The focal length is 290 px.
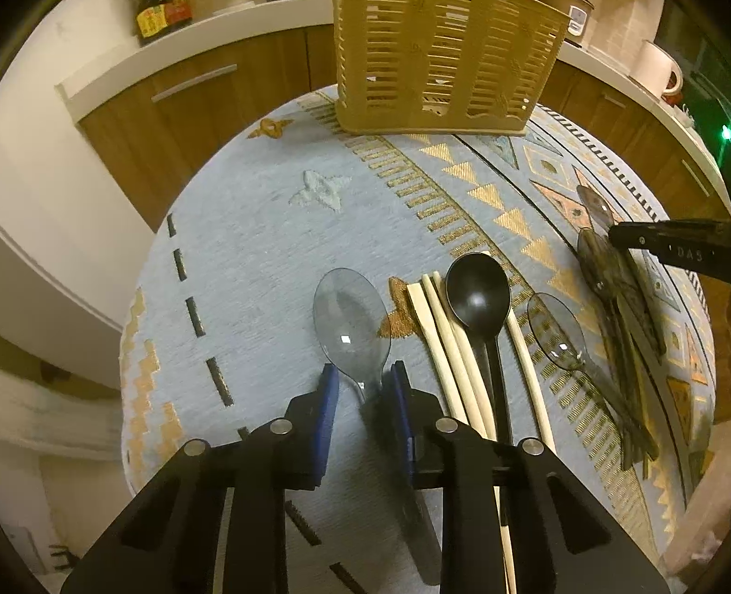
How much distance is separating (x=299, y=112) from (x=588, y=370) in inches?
12.03

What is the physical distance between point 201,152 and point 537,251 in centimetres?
51.4

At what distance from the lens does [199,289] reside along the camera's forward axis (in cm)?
14.6

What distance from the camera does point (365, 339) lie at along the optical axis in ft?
0.446

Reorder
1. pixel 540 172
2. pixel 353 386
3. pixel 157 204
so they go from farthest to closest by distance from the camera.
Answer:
pixel 157 204
pixel 540 172
pixel 353 386

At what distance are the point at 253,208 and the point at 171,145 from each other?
0.373m

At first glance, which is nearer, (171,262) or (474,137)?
(171,262)

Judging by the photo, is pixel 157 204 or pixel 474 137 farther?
pixel 157 204

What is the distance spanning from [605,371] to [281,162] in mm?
267

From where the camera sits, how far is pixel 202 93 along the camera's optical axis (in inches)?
11.67

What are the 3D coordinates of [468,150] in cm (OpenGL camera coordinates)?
(8.4, 12.1, -20.1)

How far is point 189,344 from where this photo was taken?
132mm

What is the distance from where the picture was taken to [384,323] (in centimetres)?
14.0

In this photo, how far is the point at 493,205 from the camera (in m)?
0.175

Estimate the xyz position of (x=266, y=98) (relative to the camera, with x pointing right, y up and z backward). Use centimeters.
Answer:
(-15.4, 31.3, -35.0)

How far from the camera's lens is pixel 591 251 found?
0.502 feet

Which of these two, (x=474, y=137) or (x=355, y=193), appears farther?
(x=474, y=137)

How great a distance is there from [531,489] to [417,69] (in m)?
0.232

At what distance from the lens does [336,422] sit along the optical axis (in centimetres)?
12.0

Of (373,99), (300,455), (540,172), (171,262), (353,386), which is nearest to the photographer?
(300,455)

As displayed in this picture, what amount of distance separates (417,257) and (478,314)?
0.154ft

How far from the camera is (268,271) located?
0.151 metres

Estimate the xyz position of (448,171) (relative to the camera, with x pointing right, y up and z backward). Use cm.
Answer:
(6.0, 9.2, -18.8)
